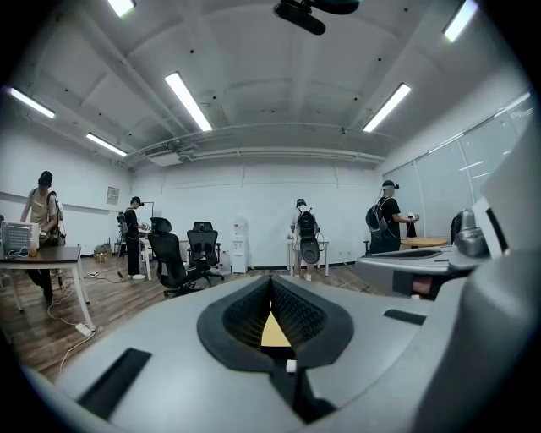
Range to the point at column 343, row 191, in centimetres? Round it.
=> 309 centimetres
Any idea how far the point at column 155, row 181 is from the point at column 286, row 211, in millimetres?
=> 4171 millimetres
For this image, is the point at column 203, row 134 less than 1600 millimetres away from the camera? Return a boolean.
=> False
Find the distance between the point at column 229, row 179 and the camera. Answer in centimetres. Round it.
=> 316 centimetres
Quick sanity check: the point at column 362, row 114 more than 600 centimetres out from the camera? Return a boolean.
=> False
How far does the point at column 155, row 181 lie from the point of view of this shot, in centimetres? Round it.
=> 322 centimetres
